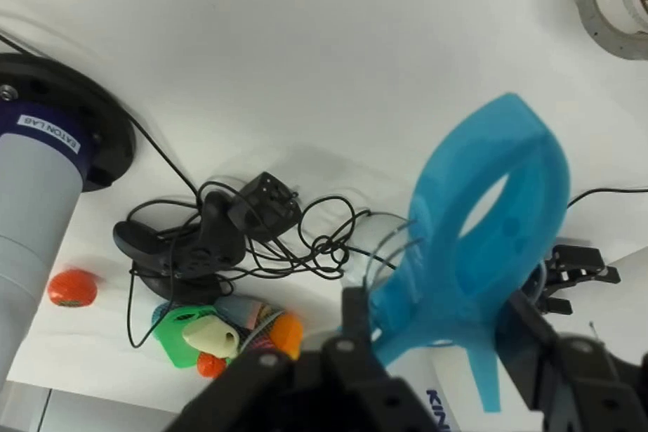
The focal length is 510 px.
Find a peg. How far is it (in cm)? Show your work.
Location: (465, 270)
Edges: (409, 222), (537, 265)
Size in the image = sqrt((537 - 409)^2 + (265 - 222)^2) = 135 px
Actual size ≈ 3.9 cm
Distance = focal length * actual size / size in the image = 510 * 3.9 / 135 = 14.7 cm
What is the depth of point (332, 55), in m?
0.452
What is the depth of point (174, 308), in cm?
75.2
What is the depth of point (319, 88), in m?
0.480
